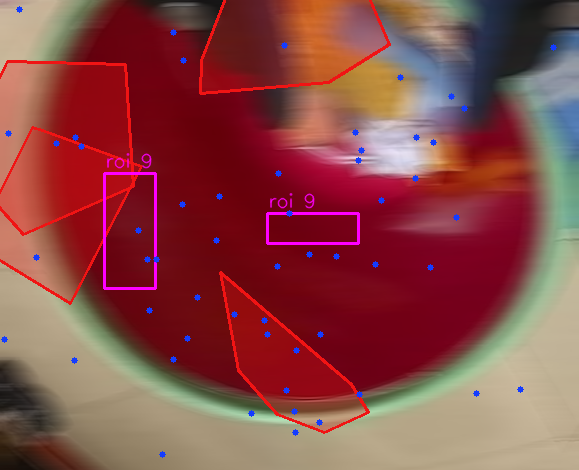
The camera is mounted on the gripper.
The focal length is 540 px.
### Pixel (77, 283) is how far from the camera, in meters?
The camera sees pixel (77, 283) at a depth of 0.261 meters.

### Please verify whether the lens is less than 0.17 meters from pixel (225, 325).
Nope

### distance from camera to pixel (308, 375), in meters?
The distance from the camera to pixel (308, 375) is 0.286 meters.

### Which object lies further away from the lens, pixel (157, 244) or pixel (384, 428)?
Comparing pixel (384, 428) and pixel (157, 244), the more distant object is pixel (384, 428).

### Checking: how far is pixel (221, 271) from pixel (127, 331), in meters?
The direct distance between pixel (221, 271) and pixel (127, 331) works out to 0.080 meters.

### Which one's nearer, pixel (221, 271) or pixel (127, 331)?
In the comparison between pixel (221, 271) and pixel (127, 331), the closer to the camera is pixel (127, 331).

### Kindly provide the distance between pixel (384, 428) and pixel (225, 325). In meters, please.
Between pixel (384, 428) and pixel (225, 325), the distance is 0.984 meters.

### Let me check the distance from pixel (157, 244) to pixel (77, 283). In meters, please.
The segment joining pixel (157, 244) and pixel (77, 283) has a length of 0.064 meters.

